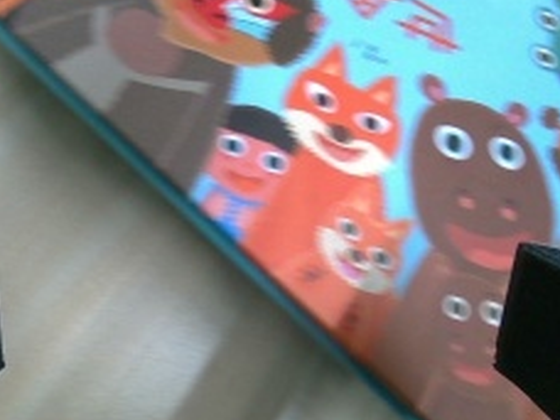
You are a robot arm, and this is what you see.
Tell me if the point at (551, 234) is beyond 10 cm from the camera.
[a] No [b] Yes
-> b
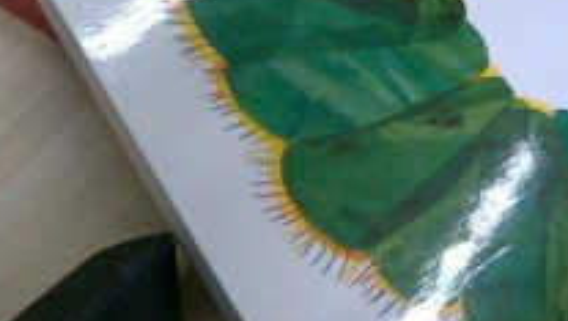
Tell me if the point at (366, 50) is beyond 20 cm from the camera.
[a] Yes [b] No
-> b
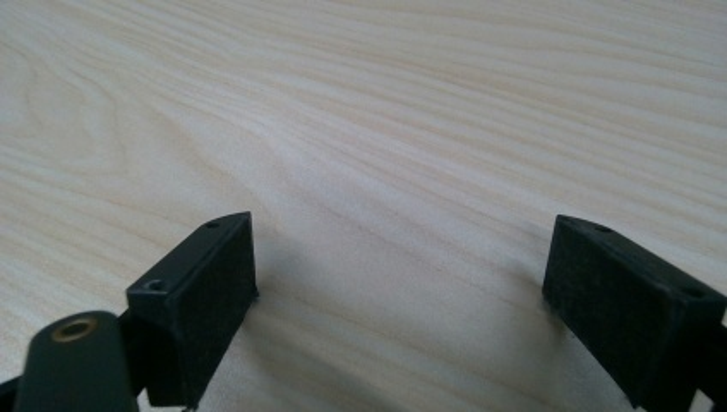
Tell me if the point at (330, 266) is beyond 23 cm from the camera.
[a] Yes [b] No
-> b
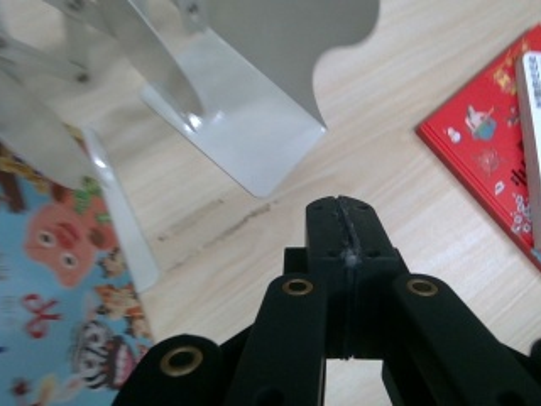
Tell me if the point at (437, 134) is beyond 60 cm from the camera.
[a] No [b] Yes
-> a
